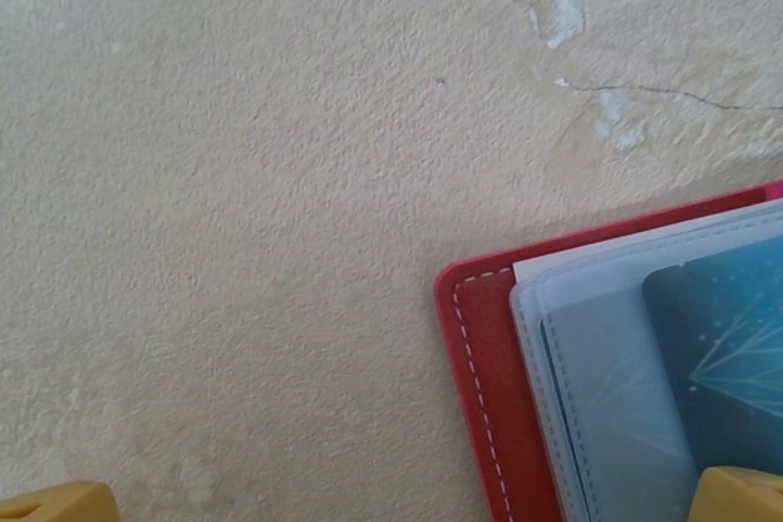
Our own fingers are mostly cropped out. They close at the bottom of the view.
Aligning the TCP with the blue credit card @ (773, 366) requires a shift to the right.
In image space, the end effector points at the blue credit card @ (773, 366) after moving up.
